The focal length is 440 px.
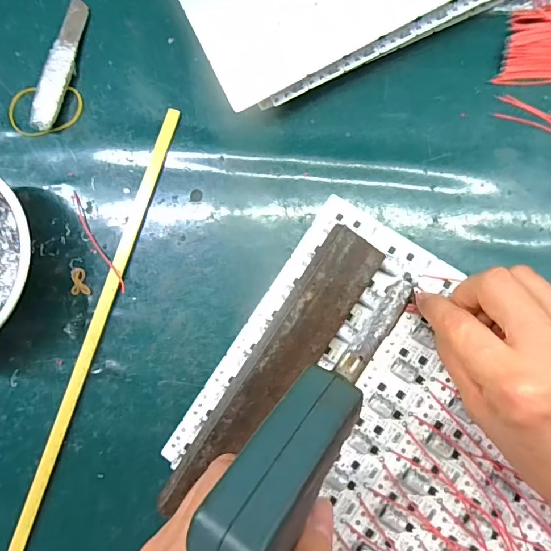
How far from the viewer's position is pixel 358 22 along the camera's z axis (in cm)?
27.3

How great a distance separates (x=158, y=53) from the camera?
314 mm

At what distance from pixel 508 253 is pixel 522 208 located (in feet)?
0.100

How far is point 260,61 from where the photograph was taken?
0.907 feet

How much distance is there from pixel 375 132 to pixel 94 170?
0.658 ft

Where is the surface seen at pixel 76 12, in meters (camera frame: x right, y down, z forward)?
(-0.151, -0.199, 0.323)

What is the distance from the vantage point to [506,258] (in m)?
0.277

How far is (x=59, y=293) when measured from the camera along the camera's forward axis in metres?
0.309

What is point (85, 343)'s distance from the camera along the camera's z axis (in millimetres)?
300

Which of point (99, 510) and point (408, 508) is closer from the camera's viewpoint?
point (408, 508)

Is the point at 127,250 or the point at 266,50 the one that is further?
the point at 127,250

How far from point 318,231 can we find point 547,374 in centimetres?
15.2

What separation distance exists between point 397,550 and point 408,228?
0.194 metres

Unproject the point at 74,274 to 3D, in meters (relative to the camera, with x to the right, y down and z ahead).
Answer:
(-0.139, -0.001, 0.303)

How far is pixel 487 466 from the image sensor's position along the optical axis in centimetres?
26.4

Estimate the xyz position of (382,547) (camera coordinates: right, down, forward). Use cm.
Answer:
(6.3, 16.1, 26.9)

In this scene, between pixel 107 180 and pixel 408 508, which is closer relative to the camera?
pixel 408 508

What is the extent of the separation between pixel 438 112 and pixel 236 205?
0.489ft

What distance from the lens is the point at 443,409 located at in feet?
0.891

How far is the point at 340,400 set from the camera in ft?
0.588

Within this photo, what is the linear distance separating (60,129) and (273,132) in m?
0.161
